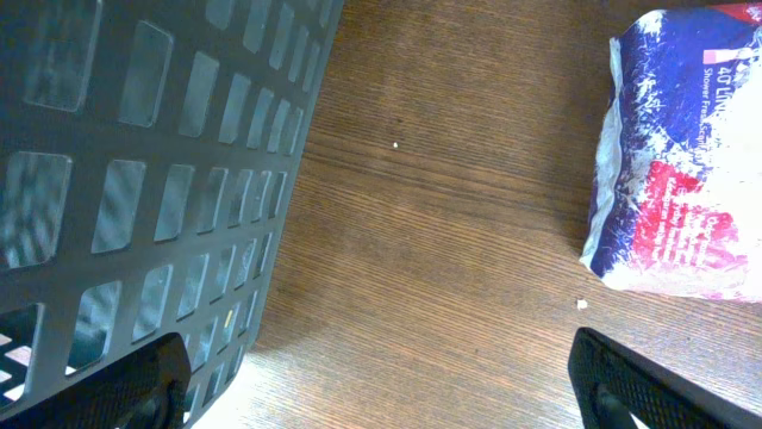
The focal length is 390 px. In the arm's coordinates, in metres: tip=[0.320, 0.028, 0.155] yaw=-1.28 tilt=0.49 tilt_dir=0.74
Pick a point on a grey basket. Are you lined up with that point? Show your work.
Grey basket: pixel (160, 89)
Where the gripper would land: (437, 262)
Offset right in the picture: about -0.067 m
Offset up in the picture: about 0.069 m
Picture right, in the arm's axes = (cos(yaw), sin(yaw)) = (cos(-1.28), sin(-1.28)) = (0.287, -0.958)
Picture up, in the arm's axes = (-sin(yaw), cos(yaw)) = (0.958, 0.287)
Move = offset right * picture right + offset up * picture up = -0.067 * (0.287, -0.958) + 0.069 * (0.958, 0.287) = (0.047, 0.084) m
Goal = tip + move = (0.320, 0.028) + (0.047, 0.084) = (0.367, 0.112) m
Length of the move = sqrt(0.047^2 + 0.084^2) = 0.096 m
Lined up (within 0.02 m)? 0.096 >= 0.02, so no
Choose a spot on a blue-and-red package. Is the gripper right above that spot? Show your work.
Blue-and-red package: pixel (673, 244)
Where the gripper would land: (437, 262)
Offset right in the picture: about 0.111 m
Offset up in the picture: about 0.020 m
Picture right, in the arm's axes = (cos(yaw), sin(yaw)) = (cos(-1.28), sin(-1.28)) = (0.287, -0.958)
Picture up, in the arm's axes = (-sin(yaw), cos(yaw)) = (0.958, 0.287)
Move = offset right * picture right + offset up * picture up = 0.111 * (0.287, -0.958) + 0.020 * (0.958, 0.287) = (0.051, -0.101) m
Goal = tip + move = (0.320, 0.028) + (0.051, -0.101) = (0.371, -0.073) m
Length of the move = sqrt(0.051^2 + (-0.101)^2) = 0.113 m
Lined up (within 0.02 m)? 0.113 >= 0.02, so no
